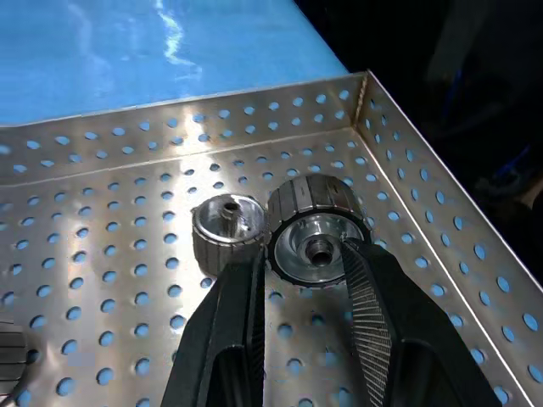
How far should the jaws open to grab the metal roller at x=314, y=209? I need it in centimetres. 3.4 cm
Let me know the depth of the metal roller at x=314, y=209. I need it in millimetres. 109 mm
